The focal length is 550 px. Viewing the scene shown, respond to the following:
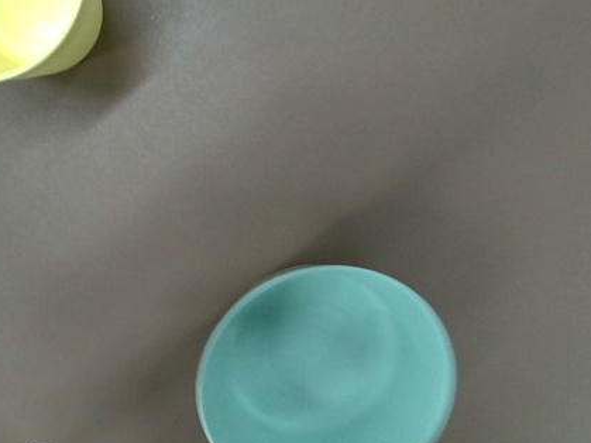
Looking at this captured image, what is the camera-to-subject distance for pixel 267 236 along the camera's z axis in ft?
0.905

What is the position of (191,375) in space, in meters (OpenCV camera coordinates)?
(-0.055, 0.082, 0.282)

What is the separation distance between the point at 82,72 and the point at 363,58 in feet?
0.432

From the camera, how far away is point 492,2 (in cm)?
27.4

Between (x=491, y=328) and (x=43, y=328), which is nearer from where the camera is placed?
(x=43, y=328)

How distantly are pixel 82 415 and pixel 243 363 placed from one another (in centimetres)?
9.0

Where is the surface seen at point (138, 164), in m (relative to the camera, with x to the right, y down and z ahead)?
(-0.075, -0.027, 0.259)

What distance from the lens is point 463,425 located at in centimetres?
31.3

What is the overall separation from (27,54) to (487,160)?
0.227m

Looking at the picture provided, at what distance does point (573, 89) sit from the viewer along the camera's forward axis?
289mm

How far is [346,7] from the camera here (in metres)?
0.263

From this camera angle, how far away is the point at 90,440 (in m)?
0.279

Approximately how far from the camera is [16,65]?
238 mm

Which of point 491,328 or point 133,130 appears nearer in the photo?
point 133,130

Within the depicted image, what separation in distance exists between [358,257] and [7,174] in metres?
0.177

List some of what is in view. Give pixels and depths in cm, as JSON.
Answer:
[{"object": "bowl", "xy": [327, 383], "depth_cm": 29.7}]

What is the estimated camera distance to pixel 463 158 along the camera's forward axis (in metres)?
0.286

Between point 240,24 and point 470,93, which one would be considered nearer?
point 240,24
